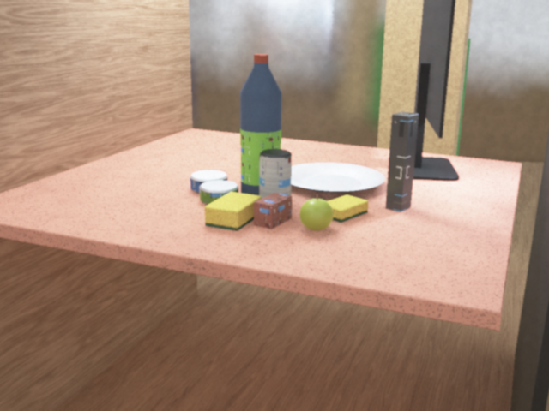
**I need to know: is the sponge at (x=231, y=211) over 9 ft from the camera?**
Nope

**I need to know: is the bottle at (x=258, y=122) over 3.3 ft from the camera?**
Yep

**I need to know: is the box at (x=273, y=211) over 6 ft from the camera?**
Nope

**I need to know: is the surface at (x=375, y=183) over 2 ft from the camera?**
Yep

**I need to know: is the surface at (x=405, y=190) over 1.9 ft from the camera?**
Yep

